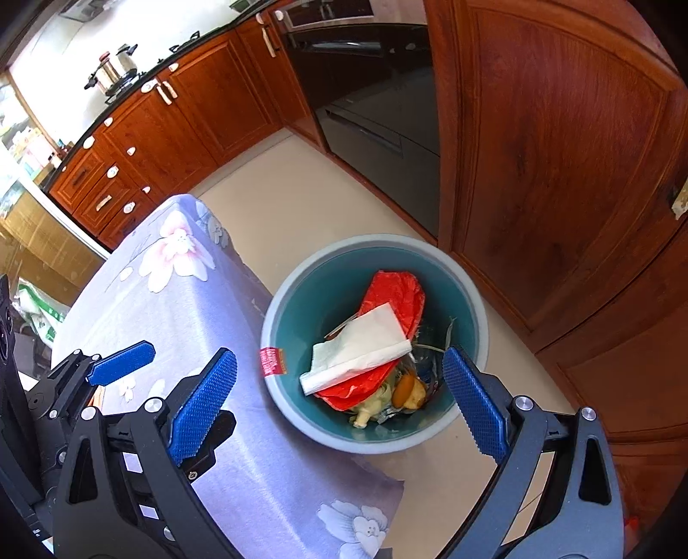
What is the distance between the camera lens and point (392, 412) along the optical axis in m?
0.339

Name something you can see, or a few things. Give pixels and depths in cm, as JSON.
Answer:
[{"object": "lilac flowered cloth", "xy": [172, 293], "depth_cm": 28.4}, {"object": "white paper towel", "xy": [361, 344], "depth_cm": 32.0}, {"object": "red snack wrapper", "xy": [398, 290], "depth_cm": 32.8}]

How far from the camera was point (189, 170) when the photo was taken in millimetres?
1158

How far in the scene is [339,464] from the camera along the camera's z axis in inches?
12.47

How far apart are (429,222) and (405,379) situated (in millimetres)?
432

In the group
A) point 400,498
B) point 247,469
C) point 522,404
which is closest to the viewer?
point 522,404

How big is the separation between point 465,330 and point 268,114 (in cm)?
139.2

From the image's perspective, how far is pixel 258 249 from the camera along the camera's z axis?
97.8 centimetres

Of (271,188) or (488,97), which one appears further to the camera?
(271,188)

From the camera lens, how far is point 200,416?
0.074 metres

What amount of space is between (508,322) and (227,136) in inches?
56.47

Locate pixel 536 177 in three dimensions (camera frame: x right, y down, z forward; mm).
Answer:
(253, -127, 254)

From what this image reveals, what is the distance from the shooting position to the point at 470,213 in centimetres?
45.3

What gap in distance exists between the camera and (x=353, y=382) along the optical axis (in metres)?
0.278

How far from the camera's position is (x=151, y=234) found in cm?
37.8

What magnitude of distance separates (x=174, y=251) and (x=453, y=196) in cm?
48.4

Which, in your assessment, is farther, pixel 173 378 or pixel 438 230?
pixel 438 230

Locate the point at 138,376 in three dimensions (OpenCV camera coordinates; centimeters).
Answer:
(-25.0, 12.3, 23.8)
